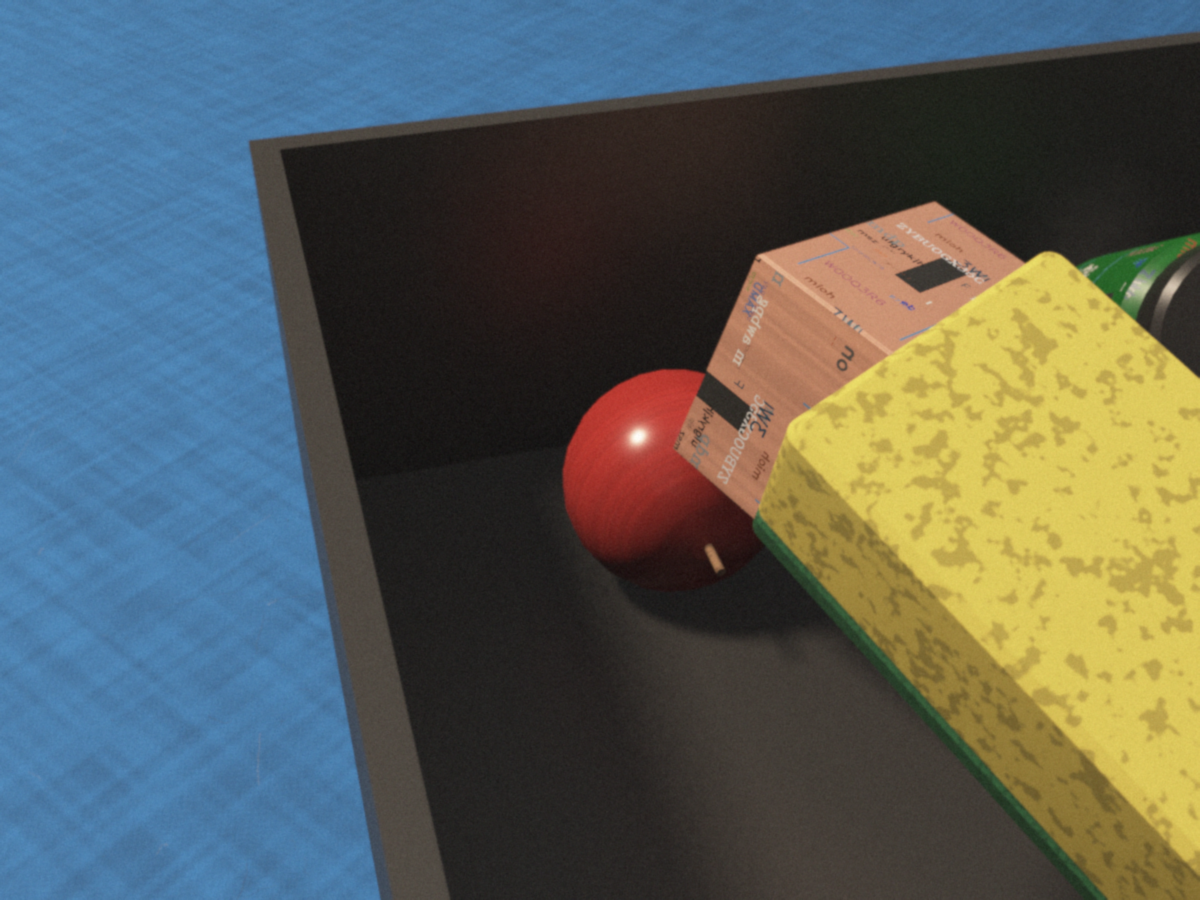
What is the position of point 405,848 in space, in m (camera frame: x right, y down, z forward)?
(-0.028, 0.057, 0.200)

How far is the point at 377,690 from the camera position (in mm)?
224

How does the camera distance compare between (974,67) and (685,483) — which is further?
(974,67)

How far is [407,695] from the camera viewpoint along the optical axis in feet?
1.239

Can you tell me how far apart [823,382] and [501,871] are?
13.9 centimetres

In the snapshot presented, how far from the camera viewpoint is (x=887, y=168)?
1.419 feet

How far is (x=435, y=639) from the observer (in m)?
0.394

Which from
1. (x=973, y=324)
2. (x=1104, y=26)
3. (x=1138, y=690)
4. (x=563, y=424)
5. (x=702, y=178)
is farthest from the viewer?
(x=1104, y=26)

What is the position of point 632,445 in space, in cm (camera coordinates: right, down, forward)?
(0.9, -0.1, 37.2)

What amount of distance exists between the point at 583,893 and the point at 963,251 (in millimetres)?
185

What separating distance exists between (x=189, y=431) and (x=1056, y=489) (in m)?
0.321

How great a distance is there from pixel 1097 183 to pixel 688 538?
7.78 inches

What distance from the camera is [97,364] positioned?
1.656 feet

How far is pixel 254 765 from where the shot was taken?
1.189 feet

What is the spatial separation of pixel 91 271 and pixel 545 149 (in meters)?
0.246

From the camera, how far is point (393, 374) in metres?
0.428

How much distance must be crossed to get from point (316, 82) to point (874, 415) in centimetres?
52.6

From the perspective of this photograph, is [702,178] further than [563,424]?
No

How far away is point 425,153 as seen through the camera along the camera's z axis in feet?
1.270

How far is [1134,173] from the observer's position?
461mm

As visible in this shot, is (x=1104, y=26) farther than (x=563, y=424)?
Yes

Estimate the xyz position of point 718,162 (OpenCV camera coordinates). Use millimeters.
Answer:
(35, -85, 415)

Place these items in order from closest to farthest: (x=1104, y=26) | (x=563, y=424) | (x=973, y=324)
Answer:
1. (x=973, y=324)
2. (x=563, y=424)
3. (x=1104, y=26)
